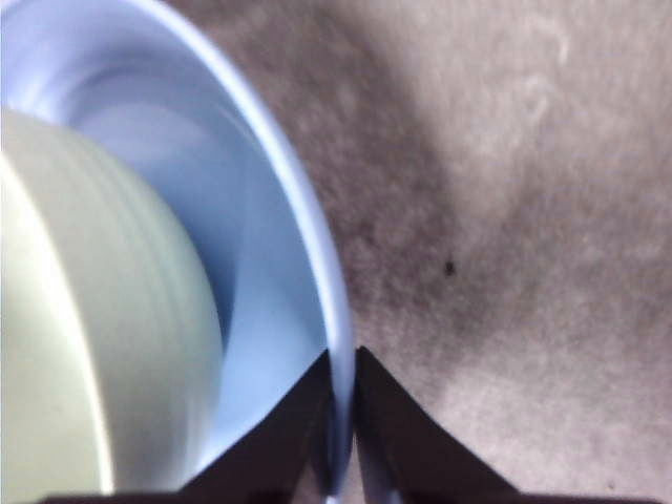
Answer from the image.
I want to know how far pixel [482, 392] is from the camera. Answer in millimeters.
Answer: around 125 mm
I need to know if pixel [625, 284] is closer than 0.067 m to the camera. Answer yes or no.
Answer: no
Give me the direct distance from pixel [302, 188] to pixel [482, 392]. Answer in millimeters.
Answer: around 71 mm
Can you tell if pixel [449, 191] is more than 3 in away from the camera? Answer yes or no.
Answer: yes
